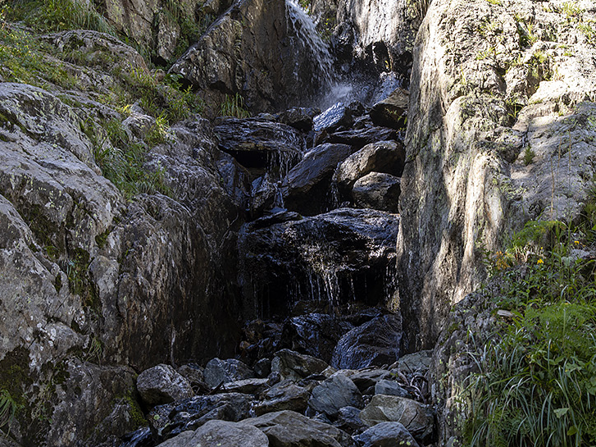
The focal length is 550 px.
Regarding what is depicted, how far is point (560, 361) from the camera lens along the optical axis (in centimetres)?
270

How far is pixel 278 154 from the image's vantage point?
36.2 ft

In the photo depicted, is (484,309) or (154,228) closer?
(484,309)

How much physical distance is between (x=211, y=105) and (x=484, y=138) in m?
9.09

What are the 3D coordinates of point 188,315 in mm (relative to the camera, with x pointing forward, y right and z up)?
(6576, -1286, -1104)

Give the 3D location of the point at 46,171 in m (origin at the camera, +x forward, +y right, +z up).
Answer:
(5.30, -2.35, 0.48)

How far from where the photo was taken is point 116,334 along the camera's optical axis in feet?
17.1

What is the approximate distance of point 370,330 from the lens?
22.8 ft

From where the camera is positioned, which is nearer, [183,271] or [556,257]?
[556,257]

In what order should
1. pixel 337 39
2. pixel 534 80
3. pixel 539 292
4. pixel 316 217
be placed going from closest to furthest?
pixel 539 292, pixel 534 80, pixel 316 217, pixel 337 39

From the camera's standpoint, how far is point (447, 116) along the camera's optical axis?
219 inches

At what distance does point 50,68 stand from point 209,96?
5500 mm

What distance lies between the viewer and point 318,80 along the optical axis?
14.7 metres

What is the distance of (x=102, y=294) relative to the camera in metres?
5.20

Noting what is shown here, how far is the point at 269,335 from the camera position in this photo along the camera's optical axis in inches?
312

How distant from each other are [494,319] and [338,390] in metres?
1.67

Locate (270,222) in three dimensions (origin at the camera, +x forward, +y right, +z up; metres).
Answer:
(9.18, -0.45, 0.00)

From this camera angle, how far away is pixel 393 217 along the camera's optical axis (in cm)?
855

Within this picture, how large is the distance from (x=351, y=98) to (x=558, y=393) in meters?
12.0

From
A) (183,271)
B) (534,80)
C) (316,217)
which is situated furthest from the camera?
(316,217)

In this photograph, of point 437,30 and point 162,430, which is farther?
point 437,30

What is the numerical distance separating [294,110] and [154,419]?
9205mm

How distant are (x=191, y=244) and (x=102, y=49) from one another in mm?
4807
